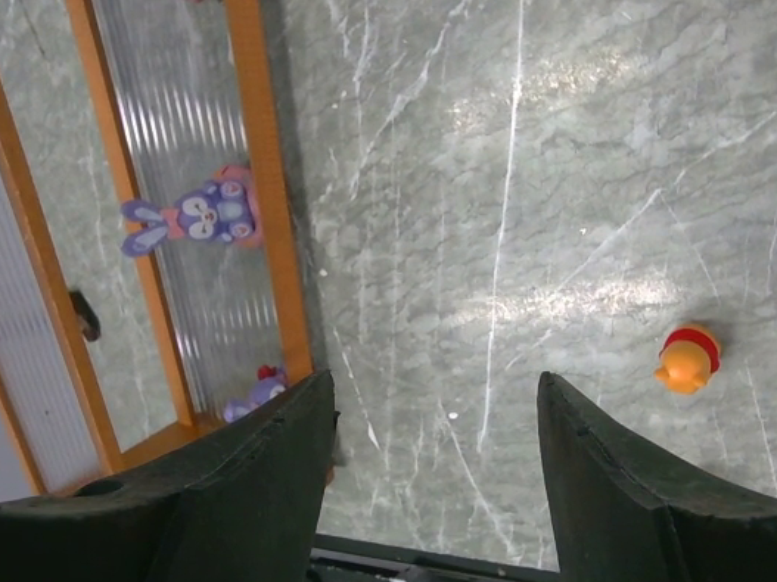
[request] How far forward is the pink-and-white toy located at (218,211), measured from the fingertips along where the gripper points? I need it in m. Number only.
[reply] 0.239
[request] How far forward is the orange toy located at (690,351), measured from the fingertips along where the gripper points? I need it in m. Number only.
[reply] 0.087
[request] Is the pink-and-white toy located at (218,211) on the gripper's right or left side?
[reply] left
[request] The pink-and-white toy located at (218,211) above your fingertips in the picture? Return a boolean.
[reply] true
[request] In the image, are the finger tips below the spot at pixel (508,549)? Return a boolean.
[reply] false
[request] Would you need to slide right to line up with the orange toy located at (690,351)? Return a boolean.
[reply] true
